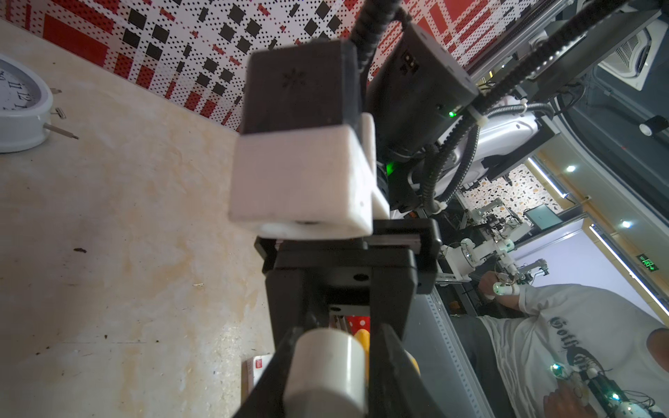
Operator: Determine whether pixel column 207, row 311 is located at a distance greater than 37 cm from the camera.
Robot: no
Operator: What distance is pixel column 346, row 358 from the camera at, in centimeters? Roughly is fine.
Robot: about 6 cm
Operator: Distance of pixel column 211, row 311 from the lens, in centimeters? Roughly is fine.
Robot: about 29 cm
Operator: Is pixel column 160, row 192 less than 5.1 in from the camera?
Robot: no
